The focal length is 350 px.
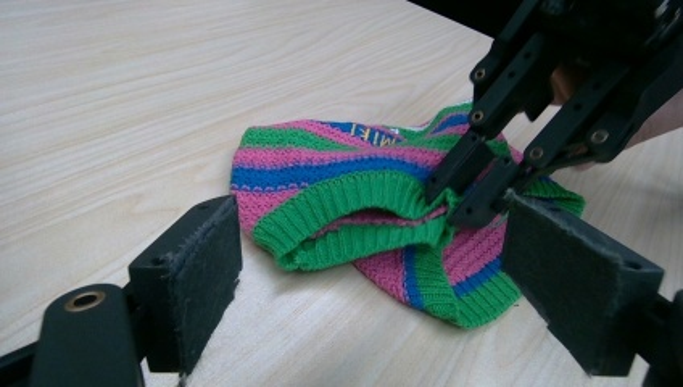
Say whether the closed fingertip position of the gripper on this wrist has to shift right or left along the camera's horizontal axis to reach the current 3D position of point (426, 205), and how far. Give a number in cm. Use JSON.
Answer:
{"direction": "right", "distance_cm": 3.3}

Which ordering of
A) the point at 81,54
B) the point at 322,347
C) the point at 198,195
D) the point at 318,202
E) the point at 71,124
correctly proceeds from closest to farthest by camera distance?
the point at 322,347 → the point at 318,202 → the point at 198,195 → the point at 71,124 → the point at 81,54

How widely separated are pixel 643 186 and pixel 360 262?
256 mm

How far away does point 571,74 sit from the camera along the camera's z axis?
6.76 inches

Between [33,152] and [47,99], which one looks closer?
[33,152]

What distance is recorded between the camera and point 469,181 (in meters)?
0.178

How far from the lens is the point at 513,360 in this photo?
163 mm

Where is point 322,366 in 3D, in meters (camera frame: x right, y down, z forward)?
(-0.008, 0.074, 0.148)

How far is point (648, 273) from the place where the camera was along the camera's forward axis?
0.061 metres

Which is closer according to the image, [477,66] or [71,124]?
[477,66]

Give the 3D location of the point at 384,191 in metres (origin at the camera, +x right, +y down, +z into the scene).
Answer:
(0.021, -0.001, 0.173)

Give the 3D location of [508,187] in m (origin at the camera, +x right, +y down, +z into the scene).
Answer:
(0.077, -0.003, 0.161)

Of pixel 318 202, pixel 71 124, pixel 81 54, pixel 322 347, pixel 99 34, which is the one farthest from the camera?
pixel 99 34

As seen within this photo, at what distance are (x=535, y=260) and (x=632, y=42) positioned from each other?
11.1cm

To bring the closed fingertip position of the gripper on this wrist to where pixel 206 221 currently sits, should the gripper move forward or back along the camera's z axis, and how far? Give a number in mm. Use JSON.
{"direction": "back", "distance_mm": 33}

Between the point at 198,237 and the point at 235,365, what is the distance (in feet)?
0.301

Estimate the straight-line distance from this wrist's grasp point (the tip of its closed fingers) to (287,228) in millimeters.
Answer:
69

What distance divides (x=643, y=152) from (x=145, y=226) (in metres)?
0.404

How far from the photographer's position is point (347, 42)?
1.227ft

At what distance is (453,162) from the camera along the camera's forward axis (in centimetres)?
17.3

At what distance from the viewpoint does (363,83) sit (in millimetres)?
320

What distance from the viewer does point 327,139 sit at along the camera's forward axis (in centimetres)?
21.4

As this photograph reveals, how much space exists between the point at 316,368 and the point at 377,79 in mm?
261

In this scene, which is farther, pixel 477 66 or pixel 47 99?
pixel 47 99

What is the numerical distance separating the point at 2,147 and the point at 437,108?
0.305 m

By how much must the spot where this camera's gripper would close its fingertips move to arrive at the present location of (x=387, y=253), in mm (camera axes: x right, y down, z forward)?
(14, 24, 68)

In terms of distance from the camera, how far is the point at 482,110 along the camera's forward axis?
0.172m
